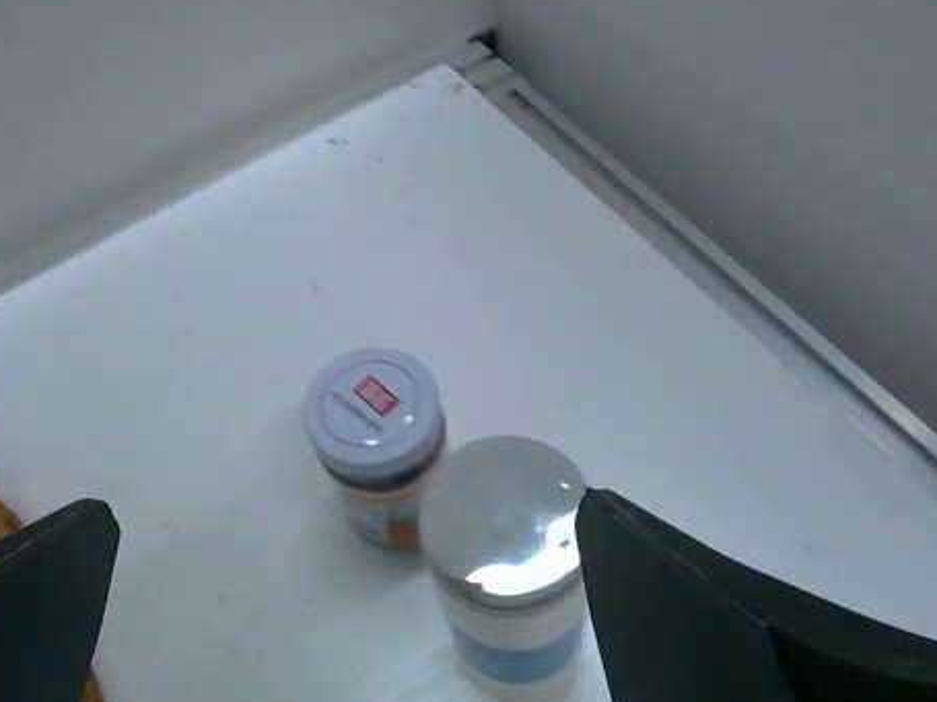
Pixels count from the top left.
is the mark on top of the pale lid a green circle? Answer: No, the mark on that lid is a red rectangle.
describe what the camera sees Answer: Two lidded jars stand close together on a white surface near a corner, with dark gripper fingers at the lower edges of the view.
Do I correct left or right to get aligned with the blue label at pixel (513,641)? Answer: Right
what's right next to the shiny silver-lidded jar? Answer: A smaller jar with a pale lid that has a red mark on top is next to it.
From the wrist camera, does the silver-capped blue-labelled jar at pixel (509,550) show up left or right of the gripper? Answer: Right
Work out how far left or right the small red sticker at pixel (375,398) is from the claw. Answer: Right: 0.3 inches
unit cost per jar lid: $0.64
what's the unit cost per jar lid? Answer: $0.64 per lid
